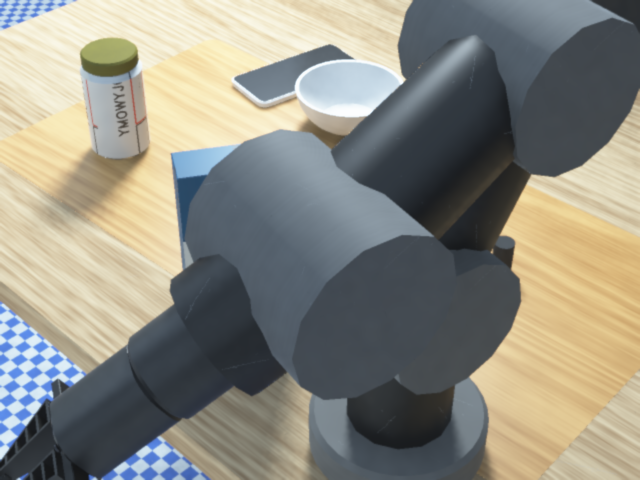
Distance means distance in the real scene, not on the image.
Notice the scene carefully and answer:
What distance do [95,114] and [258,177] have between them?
555mm

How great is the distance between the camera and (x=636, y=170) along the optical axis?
1.089 meters

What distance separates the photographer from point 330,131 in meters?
1.117

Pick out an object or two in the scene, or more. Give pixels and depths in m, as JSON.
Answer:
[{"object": "phone", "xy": [283, 75], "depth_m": 1.217}, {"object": "bowl", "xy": [343, 93], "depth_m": 1.179}]

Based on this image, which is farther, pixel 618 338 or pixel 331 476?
pixel 618 338

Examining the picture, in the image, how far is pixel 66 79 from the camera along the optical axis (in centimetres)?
122.5

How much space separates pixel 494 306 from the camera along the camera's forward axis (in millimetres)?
682

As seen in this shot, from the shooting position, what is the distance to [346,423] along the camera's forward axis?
777mm

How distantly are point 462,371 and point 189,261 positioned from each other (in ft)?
0.800

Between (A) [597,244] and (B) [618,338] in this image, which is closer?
(B) [618,338]

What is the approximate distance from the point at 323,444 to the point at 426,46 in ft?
0.976

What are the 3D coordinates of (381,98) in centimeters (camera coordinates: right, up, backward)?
(6.8, 15.5, -116.5)

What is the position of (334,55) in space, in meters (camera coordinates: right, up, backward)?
(0.017, 0.218, -1.254)

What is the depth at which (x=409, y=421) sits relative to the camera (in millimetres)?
741

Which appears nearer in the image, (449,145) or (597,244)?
(449,145)

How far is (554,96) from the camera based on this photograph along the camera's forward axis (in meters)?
0.598

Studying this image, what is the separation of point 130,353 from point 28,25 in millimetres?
872

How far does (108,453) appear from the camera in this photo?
569 millimetres
